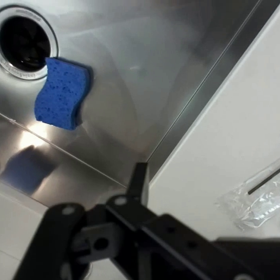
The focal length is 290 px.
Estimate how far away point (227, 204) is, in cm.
37.4
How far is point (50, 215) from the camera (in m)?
0.104
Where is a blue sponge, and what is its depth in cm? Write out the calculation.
Location: (62, 93)
Endpoints: (55, 126), (71, 61)
Apparent size = sqrt((71 - 55)**2 + (126 - 61)**2) = 67 px
True size ~ 11.7 cm
Distance from the camera = focal length * true size / apparent size = 290 * 11.7 / 67 = 50.6 cm
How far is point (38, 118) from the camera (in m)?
0.510
